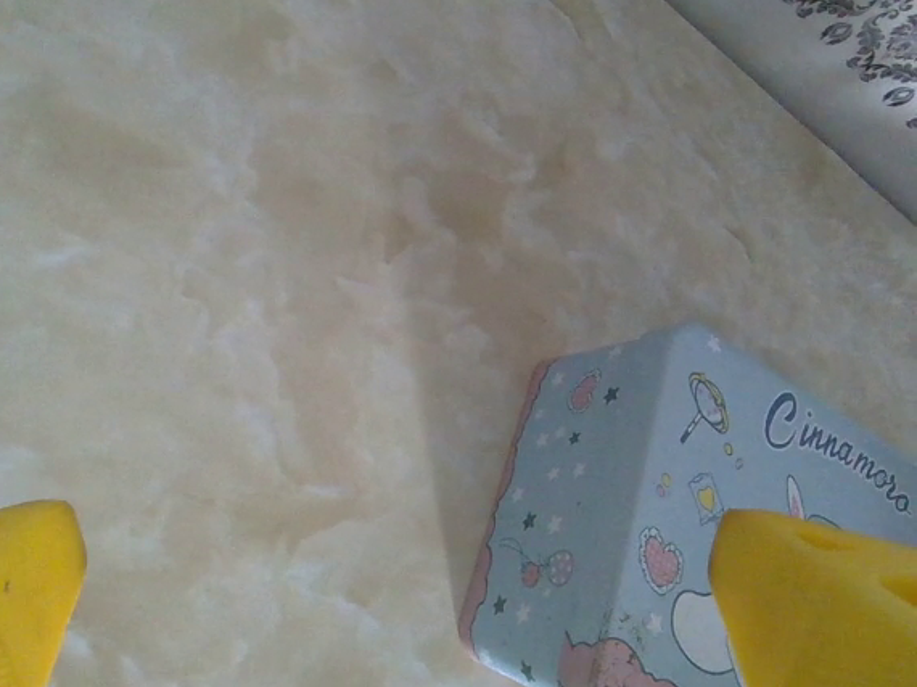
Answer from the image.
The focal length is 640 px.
- Given the gripper's current pointing direction, how far ahead of the fingertips is the tin at pixel [644, 448]?
(A) 2.5 centimeters
(B) 4.7 centimeters
(C) 8.7 centimeters
(D) 1.4 centimeters
- (C)
- I need to line up with the tin at pixel [644, 448]. How far sideways?
(A) right 7.6 centimeters
(B) left 7.6 centimeters
- (A)
